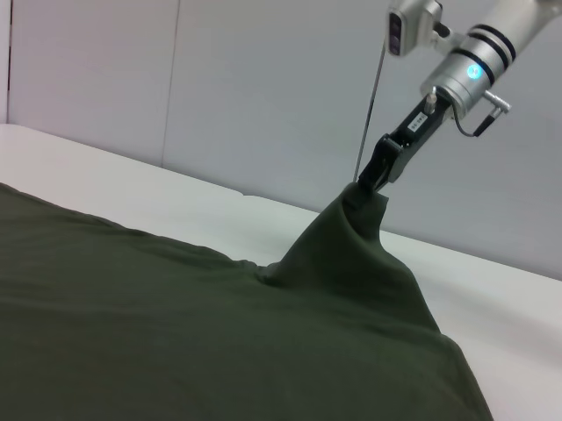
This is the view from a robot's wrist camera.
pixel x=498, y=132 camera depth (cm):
80.2
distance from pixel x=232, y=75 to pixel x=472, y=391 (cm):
68.3
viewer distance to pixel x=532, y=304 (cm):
67.3
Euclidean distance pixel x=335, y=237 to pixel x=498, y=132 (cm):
38.8
